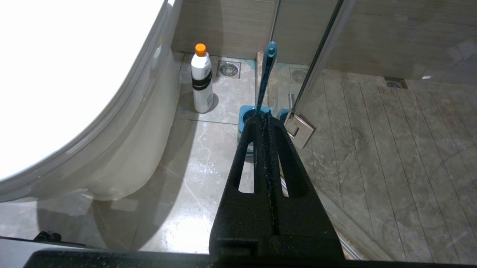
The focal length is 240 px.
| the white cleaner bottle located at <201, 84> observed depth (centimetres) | 78 |
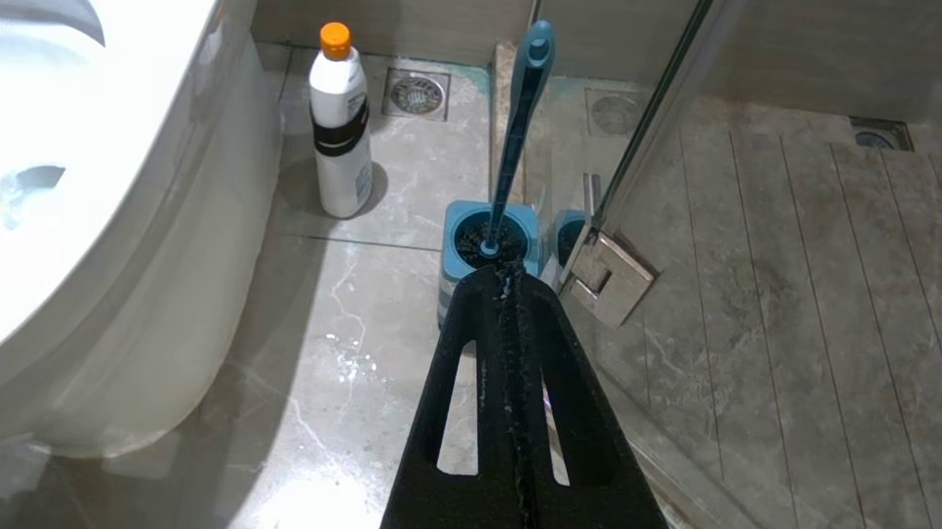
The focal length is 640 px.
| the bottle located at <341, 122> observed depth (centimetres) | 71 |
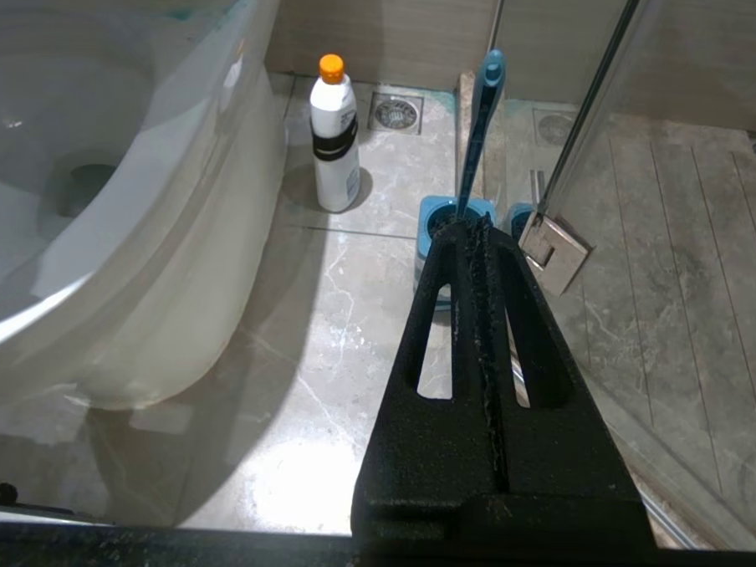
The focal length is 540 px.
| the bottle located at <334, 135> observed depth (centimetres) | 76 |
